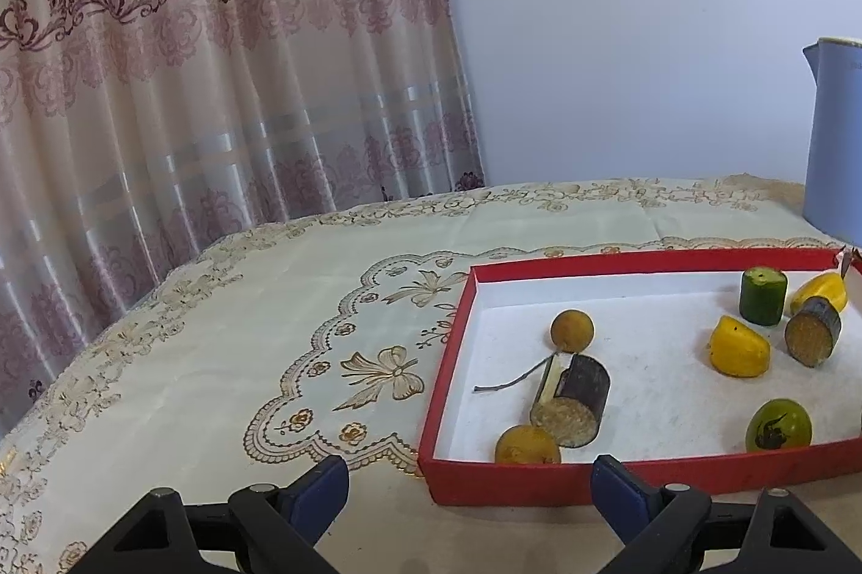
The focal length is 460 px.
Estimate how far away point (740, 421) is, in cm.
21.0
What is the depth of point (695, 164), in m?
1.040
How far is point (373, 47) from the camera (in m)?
0.984
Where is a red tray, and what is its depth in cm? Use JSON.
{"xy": [455, 482], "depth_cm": 19.1}
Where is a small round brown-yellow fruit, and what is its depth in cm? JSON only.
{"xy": [571, 330], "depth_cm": 27.0}
